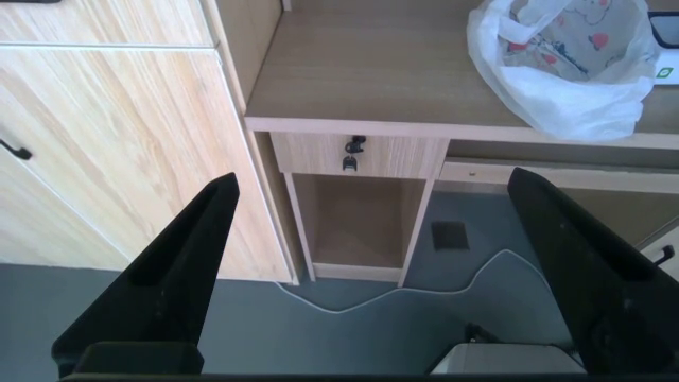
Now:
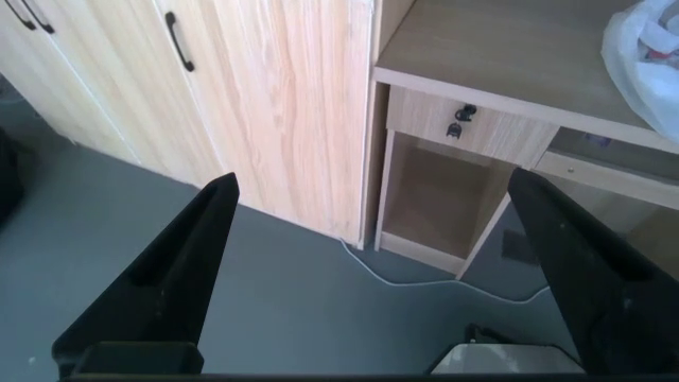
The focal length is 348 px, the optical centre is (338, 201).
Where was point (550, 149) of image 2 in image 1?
[447, 159]
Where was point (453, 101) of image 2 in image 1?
[339, 135]
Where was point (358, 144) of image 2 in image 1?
[255, 194]
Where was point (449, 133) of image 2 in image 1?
[345, 166]
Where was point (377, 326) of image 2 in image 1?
[332, 362]
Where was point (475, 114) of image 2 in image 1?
[366, 142]
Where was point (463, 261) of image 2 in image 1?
[400, 270]
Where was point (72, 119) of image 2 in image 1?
out of view
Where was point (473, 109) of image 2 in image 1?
[362, 139]
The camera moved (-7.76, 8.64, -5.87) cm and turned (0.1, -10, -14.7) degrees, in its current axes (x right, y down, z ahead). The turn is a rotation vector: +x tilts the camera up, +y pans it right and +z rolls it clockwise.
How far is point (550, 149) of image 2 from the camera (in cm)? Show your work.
Same point in image 1: (447, 159)
Lens distortion: small
With the camera's turn undone = (447, 159) rotated by (-0.1, 10, 14.7) degrees = (525, 196)
Parallax in y = 196 - 149 = 47 px
Pixels from centre = 196 - 201 = -5 px
Depth = (focal length * move down - pixels from centre * move ahead) / parallax = (348 * 8.64 - (-5) * (-5.87)) / 47 = (3006.72 - 29.35) / 47 = 2977.37 / 47 = 63.3 cm
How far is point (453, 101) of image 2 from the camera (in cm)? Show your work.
Same point in image 1: (339, 135)
Lens distortion: small
With the camera's turn undone = (339, 135) rotated by (-0.1, 10, 14.7) degrees = (417, 145)
Parallax in y = 145 - 101 = 44 px
Pixels from centre = 145 - 201 = -56 px
Depth = (focal length * move down - pixels from centre * move ahead) / parallax = (348 * 8.64 - (-56) * (-5.87)) / 44 = (3006.72 - 328.72) / 44 = 2678 / 44 = 60.9 cm
